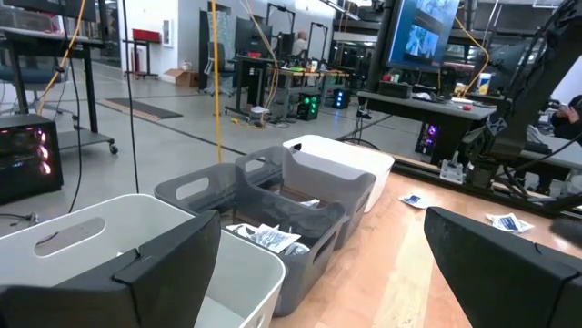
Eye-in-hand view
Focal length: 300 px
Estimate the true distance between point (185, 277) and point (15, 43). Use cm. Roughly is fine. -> 285 cm
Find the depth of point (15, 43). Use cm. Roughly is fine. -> 202 cm
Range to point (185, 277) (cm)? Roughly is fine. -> 8 cm
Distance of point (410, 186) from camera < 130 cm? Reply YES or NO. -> YES
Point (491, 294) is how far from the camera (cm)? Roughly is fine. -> 8 cm
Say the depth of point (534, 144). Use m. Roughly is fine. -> 0.90 m
